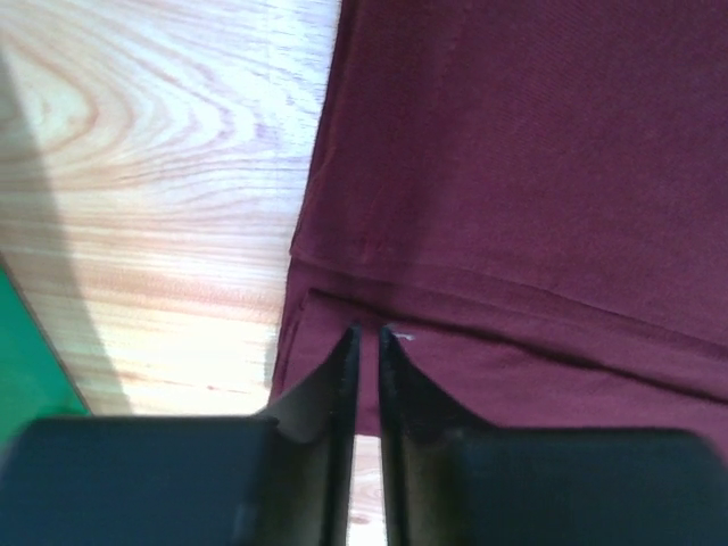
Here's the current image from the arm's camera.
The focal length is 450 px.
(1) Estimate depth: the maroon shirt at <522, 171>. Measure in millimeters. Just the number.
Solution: 109
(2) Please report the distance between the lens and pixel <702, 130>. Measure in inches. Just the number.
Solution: 4.0
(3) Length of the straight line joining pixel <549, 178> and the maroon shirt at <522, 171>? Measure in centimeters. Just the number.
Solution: 0.8
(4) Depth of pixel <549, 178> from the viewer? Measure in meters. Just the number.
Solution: 0.111
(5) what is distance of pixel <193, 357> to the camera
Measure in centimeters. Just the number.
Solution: 18.4
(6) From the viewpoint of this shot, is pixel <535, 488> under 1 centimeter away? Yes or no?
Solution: No.
